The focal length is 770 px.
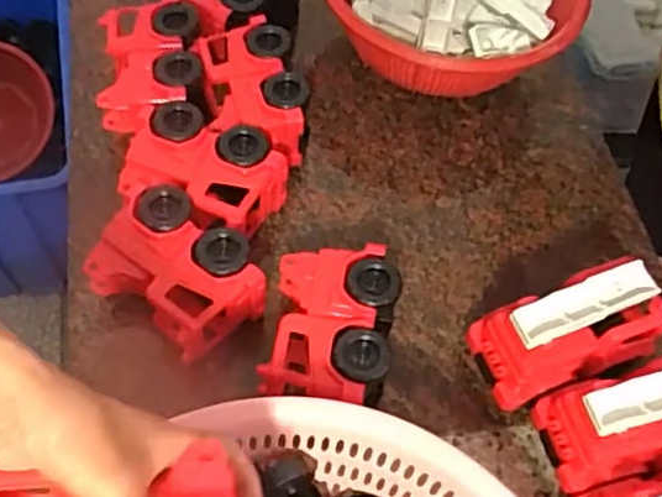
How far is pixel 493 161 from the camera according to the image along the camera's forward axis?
2.826 ft

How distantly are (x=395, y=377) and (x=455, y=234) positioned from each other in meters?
0.180

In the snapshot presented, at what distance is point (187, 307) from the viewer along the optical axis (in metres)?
0.648

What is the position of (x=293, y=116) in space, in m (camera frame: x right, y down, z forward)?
(-0.037, -0.130, 0.758)

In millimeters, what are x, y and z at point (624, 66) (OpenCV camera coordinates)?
(545, -339, 1448)

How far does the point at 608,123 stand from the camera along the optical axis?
4.980ft

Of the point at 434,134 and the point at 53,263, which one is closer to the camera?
the point at 434,134

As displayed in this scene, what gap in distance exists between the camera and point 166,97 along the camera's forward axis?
2.467 feet

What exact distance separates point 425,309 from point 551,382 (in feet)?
0.455

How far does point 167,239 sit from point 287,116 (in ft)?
0.605

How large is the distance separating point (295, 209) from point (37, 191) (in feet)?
1.757

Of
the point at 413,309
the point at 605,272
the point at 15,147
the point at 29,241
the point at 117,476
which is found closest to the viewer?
the point at 117,476

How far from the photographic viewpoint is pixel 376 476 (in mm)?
567

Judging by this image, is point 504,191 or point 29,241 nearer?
point 504,191

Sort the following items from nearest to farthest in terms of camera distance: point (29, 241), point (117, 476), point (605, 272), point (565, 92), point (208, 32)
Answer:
point (117, 476) → point (605, 272) → point (208, 32) → point (565, 92) → point (29, 241)

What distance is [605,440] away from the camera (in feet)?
1.947

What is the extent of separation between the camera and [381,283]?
0.658 metres

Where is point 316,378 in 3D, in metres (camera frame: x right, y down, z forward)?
(-0.011, 0.104, 0.610)

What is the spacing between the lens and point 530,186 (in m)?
0.842

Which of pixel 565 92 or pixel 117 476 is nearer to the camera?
pixel 117 476

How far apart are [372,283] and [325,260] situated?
52 mm

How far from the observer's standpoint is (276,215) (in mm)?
780

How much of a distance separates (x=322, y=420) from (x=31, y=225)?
31.57 inches
